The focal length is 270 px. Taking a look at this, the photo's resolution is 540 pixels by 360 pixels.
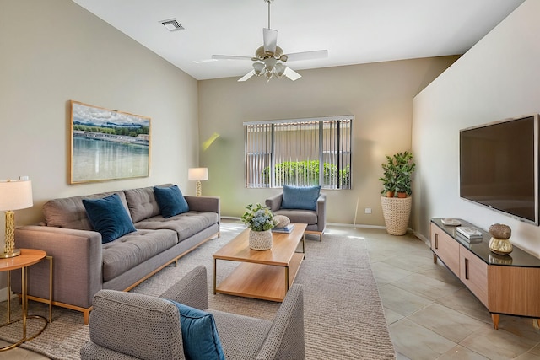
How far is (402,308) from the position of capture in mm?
2371

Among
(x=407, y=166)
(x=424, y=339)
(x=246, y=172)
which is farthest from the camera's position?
(x=246, y=172)

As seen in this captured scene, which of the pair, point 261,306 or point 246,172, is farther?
point 246,172

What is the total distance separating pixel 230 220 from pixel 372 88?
3.91 metres

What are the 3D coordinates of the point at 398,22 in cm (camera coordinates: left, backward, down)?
(-173, -360, -212)

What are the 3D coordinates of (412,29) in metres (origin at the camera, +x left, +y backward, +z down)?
(-2.00, -3.77, -2.13)

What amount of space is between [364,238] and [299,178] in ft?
5.72

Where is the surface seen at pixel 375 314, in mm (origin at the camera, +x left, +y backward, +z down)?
(-898, -2273, 1138)

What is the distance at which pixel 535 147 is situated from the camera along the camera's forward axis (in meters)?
2.01

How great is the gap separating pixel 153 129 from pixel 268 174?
2.38 meters

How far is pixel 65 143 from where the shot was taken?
3.09 metres

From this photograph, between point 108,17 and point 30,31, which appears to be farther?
point 108,17

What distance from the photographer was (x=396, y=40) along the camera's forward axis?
4137 millimetres

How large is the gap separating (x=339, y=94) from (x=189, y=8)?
10.2ft

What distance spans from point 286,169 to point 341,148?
1.17 meters

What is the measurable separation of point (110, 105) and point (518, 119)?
14.8 ft

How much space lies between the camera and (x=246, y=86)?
5742 millimetres

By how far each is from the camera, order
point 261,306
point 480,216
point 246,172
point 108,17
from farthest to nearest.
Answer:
point 246,172 → point 108,17 → point 480,216 → point 261,306

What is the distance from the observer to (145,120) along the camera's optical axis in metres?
4.32

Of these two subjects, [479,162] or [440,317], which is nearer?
[440,317]

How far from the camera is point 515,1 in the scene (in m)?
3.08

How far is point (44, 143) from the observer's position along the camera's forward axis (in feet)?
9.37

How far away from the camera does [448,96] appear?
138 inches
